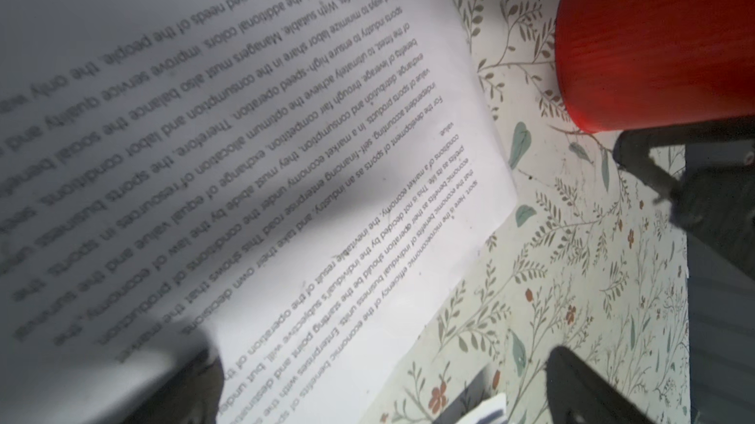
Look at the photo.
Question: Describe the move, relative to the hand, that would put the fingertips at the red pen cup. Measure in cm.
Answer: right: 15.6, up: 7.6 and forward: 10.8

